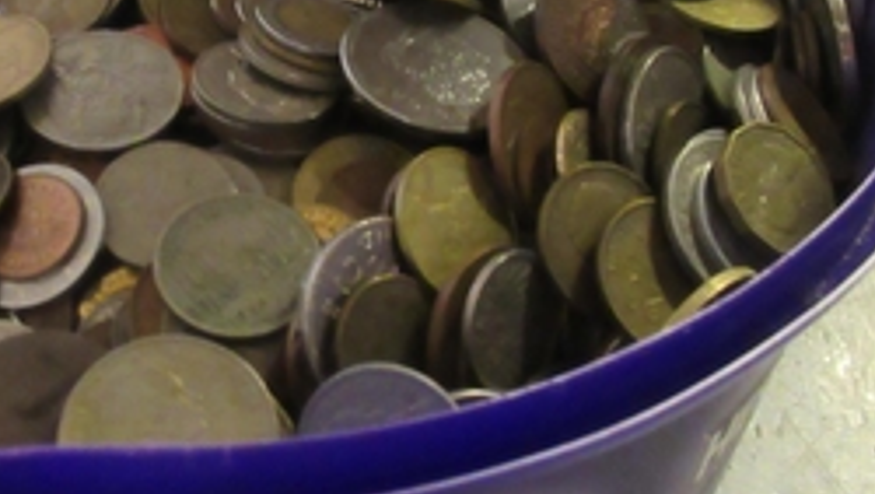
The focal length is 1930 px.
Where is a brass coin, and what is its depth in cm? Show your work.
Location: (169, 397)
Endpoints: (68, 401), (271, 394)
Size in pixels = √((271 − 68)² + (401 − 394)²) = 203 px
Actual size ≈ 2.9 cm
Distance from the camera = focal length × actual size / size in pixels = 1930 × 2.9 / 203 = 27.6 cm
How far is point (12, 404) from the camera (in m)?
0.277
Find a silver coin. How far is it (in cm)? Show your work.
Location: (428, 68)
Endpoints: (341, 50), (495, 78)
Size in pixels = √((495 − 341)² + (78 − 50)²) = 157 px
Actual size ≈ 2.6 cm
Distance from the camera = focal length × actual size / size in pixels = 1930 × 2.6 / 157 = 32.0 cm
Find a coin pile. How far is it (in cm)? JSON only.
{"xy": [229, 89], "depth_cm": 32.5}
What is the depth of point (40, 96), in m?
0.327
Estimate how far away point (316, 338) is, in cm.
28.5
